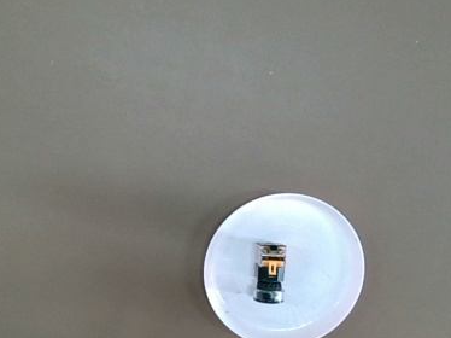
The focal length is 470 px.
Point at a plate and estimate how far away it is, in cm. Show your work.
Position in the image: (324, 254)
Edges: (204, 270), (363, 270)
Apparent span = 363 - 204 = 159 px
Real span ≈ 18.4 cm
Distance from the camera = focal length × real span / apparent span = 470 × 18.4 / 159 = 54.4 cm
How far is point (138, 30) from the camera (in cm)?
50.3
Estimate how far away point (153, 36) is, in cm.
50.4
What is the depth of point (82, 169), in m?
0.536
